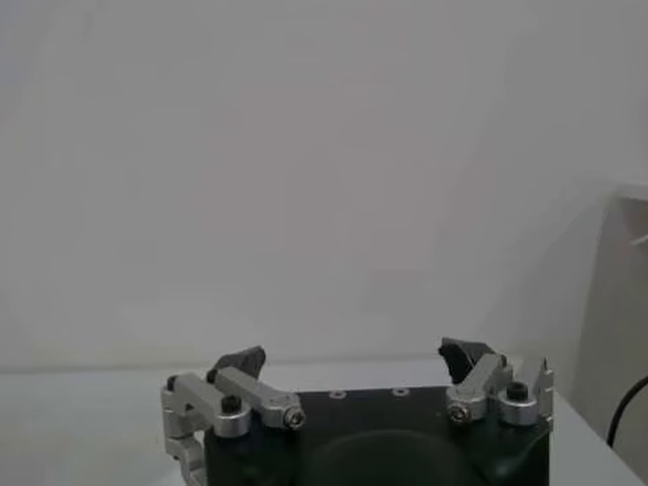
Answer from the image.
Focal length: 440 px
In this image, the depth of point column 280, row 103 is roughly 0.497 meters.
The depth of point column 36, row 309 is 0.574 meters.
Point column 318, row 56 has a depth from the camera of 0.483 meters.
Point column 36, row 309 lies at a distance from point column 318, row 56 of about 0.485 meters.
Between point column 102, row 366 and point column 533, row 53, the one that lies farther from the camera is point column 102, row 366.
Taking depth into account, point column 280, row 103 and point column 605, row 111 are 0.368 meters apart.
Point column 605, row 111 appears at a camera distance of 0.485 meters.
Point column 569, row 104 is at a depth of 0.485 meters.
